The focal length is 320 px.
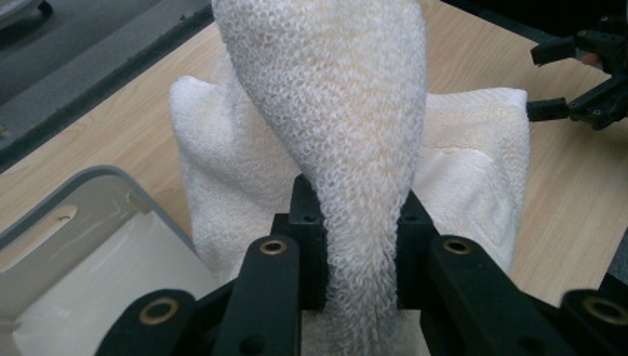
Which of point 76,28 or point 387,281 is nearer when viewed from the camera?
point 387,281

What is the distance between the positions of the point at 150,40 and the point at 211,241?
148.7cm

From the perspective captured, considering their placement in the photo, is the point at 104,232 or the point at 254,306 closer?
the point at 254,306

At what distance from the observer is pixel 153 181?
0.387 m

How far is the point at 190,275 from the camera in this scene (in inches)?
13.19

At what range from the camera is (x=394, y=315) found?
8.3cm

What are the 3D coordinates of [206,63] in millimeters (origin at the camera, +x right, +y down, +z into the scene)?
(-157, -168, 468)

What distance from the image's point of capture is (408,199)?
0.294 feet

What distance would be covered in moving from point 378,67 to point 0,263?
36.7cm

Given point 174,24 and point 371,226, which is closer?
point 371,226

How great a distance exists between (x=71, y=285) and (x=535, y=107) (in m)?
0.517

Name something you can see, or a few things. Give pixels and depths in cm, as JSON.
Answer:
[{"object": "grey-rimmed tray", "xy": [88, 221], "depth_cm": 32.2}, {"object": "towel", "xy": [347, 119], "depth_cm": 8.3}]

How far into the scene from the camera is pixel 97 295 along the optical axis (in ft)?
1.082

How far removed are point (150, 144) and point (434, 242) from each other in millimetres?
417

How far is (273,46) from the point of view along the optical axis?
81mm

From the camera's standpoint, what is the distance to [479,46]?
455 millimetres

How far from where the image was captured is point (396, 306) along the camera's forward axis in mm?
83

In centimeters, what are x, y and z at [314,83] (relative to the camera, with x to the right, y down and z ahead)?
(0.0, -2.4, 8.3)
